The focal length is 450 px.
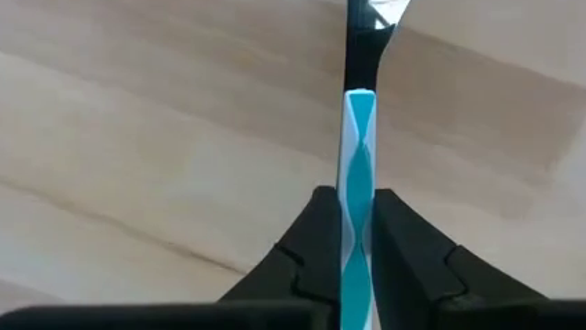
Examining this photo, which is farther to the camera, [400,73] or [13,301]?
[13,301]

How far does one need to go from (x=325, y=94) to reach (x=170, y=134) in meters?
0.049

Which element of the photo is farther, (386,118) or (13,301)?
(13,301)

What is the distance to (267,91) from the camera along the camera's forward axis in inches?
5.08

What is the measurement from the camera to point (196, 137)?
13.9cm

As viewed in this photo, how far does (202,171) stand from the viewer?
5.69 inches

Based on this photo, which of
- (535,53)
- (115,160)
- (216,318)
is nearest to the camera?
(216,318)

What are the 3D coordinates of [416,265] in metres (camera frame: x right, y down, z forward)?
(0.019, 0.015, 0.068)

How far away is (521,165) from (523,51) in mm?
33

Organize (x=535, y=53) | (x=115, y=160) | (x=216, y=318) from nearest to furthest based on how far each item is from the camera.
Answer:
(x=216, y=318)
(x=535, y=53)
(x=115, y=160)

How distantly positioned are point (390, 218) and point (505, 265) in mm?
79

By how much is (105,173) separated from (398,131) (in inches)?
3.72

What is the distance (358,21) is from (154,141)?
7.3 cm

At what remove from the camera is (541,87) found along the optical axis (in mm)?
116

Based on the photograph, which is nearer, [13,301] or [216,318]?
[216,318]

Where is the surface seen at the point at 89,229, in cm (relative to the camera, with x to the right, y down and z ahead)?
(-7.0, 2.2, 16.2)

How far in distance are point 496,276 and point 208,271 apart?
0.117 meters

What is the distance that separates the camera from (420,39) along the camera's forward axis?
116 millimetres

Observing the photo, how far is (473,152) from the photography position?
0.419ft

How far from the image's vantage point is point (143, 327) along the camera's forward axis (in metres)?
0.036

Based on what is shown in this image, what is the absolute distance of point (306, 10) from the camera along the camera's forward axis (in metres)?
0.117

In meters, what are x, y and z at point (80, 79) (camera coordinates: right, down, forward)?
(-0.063, -0.026, 0.136)

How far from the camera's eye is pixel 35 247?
0.557ft
